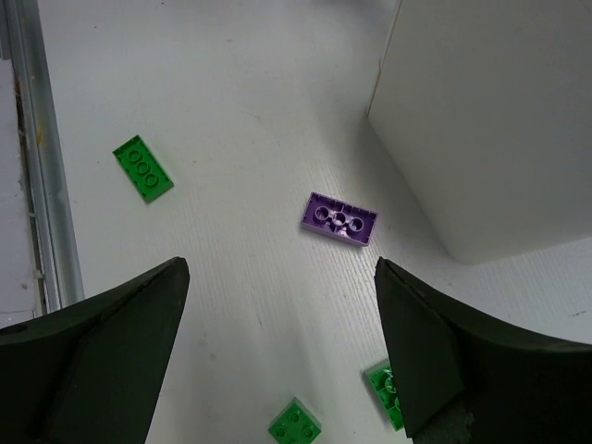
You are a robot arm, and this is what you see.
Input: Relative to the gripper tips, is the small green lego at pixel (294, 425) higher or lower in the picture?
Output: Lower
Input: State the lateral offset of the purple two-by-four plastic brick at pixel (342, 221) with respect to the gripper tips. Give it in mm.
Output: Right by 48 millimeters
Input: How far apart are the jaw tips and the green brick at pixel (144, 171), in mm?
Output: About 261 millimeters
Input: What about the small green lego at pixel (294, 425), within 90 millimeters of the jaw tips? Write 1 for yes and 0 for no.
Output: 0
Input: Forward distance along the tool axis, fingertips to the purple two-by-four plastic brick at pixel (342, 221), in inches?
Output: About 5.3 inches
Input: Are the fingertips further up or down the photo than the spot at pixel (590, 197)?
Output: Down
